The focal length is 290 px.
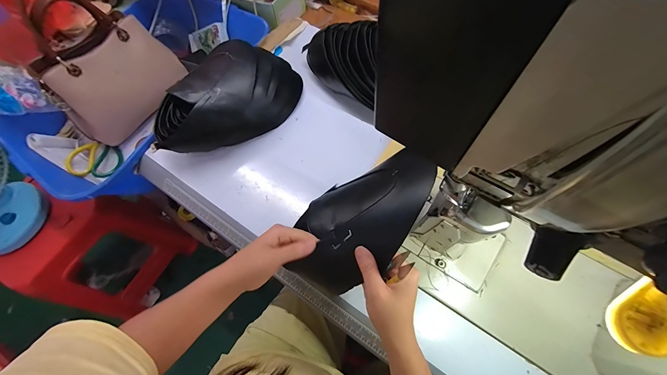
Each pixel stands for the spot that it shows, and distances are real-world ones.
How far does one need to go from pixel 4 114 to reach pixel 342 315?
0.896 m

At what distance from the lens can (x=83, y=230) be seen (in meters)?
0.815

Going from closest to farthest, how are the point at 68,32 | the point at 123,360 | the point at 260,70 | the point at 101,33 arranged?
the point at 123,360 → the point at 260,70 → the point at 101,33 → the point at 68,32

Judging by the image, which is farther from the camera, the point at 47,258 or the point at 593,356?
the point at 47,258

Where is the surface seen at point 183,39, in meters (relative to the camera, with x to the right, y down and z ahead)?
(-0.463, -0.457, 0.879)

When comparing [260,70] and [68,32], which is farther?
[68,32]

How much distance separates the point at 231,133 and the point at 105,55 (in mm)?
359

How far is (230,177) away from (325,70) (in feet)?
0.948

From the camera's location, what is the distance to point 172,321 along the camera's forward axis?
349 millimetres

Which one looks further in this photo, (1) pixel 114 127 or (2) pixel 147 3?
(2) pixel 147 3

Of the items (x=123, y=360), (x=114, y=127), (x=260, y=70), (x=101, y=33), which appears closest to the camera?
(x=123, y=360)

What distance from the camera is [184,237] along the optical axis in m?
1.341

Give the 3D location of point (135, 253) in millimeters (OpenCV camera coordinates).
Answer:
(-880, 296, 1268)

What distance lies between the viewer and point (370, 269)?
1.024 feet

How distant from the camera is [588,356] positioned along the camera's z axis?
1.295 ft

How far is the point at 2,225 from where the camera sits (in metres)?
0.791

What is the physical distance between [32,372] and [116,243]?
1.256m

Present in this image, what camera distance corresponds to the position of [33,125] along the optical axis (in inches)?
27.72

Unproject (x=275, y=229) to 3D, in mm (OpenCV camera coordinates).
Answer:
(-71, 51, 349)

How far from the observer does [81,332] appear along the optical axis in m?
0.290

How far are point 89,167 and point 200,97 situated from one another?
1.354 feet

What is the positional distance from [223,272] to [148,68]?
609 millimetres

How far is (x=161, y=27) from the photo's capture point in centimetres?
83.5
